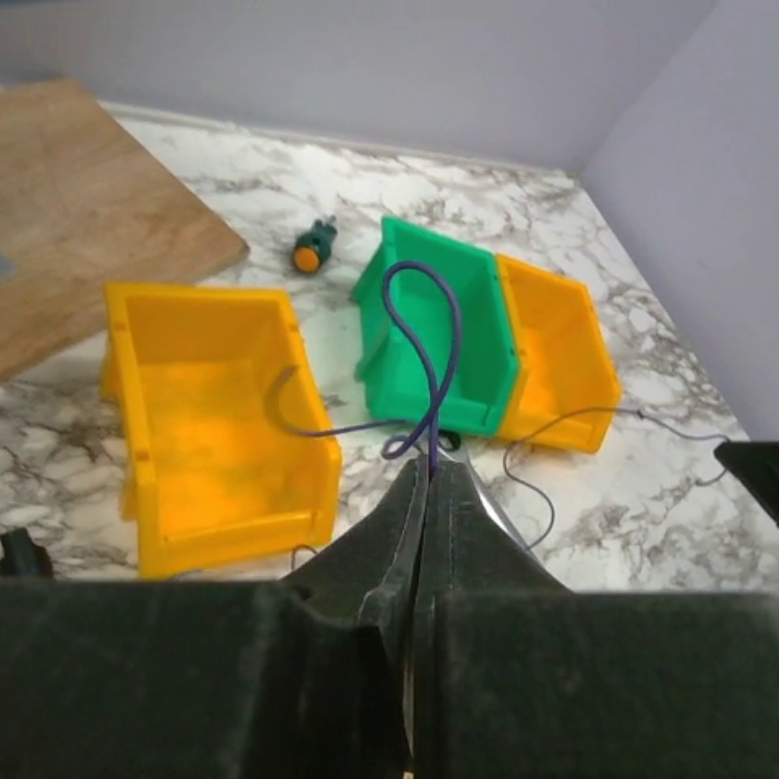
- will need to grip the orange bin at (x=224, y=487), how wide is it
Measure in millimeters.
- Around 118 millimeters, I'd say.
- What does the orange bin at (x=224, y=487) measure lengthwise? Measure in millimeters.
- Estimated 179 millimeters.
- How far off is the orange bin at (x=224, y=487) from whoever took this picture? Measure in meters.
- Estimated at 0.441 meters.
